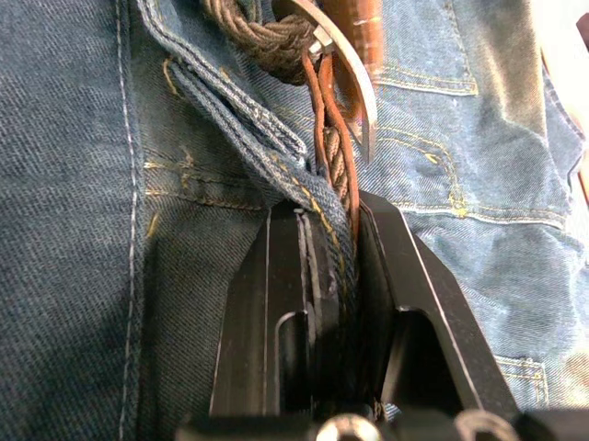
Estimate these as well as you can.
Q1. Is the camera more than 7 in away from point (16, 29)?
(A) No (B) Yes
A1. A

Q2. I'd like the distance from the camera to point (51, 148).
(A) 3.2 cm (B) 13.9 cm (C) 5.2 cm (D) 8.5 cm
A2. D

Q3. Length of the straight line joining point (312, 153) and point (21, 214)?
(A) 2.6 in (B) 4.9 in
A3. A

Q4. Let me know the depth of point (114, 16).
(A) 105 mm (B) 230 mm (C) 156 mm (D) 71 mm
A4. A

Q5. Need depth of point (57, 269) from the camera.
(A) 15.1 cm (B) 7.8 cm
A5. B

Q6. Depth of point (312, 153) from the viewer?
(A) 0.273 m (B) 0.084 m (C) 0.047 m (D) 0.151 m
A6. B

